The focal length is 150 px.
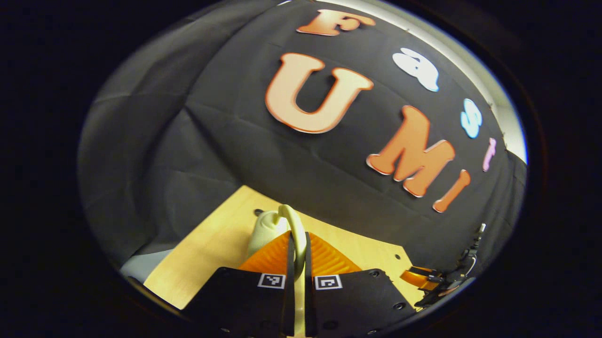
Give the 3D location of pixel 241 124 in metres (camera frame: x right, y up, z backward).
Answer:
(-0.237, 0.217, -0.541)

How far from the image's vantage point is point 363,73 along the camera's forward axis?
400 millimetres

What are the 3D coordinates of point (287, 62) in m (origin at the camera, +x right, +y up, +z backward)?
(-0.049, 0.466, -0.422)

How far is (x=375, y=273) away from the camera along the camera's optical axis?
6.1cm

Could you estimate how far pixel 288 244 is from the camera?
112 mm

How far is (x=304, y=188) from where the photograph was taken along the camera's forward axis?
2.097 ft

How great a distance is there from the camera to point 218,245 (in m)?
0.347

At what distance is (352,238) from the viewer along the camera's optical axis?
0.694 m

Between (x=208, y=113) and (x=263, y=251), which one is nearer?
(x=263, y=251)

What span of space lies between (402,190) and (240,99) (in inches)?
31.73

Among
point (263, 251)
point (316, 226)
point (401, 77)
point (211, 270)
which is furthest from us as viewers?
point (316, 226)

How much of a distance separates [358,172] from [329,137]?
0.625 ft

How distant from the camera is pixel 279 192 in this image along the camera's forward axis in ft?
2.238

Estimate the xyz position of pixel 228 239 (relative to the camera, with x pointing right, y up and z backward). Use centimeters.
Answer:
(-22.5, -24.2, -39.1)

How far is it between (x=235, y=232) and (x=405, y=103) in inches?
31.94

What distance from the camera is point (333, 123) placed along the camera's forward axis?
1.607 ft

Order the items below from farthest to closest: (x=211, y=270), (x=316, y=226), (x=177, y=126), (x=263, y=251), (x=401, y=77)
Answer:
(x=316, y=226) > (x=177, y=126) > (x=401, y=77) > (x=211, y=270) > (x=263, y=251)

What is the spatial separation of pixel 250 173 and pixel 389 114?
644 mm

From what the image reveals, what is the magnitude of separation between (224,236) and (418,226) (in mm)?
937

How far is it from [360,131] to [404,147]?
201mm

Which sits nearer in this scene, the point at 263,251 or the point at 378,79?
the point at 263,251

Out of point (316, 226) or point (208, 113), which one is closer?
point (208, 113)

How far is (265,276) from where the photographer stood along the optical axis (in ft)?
0.206
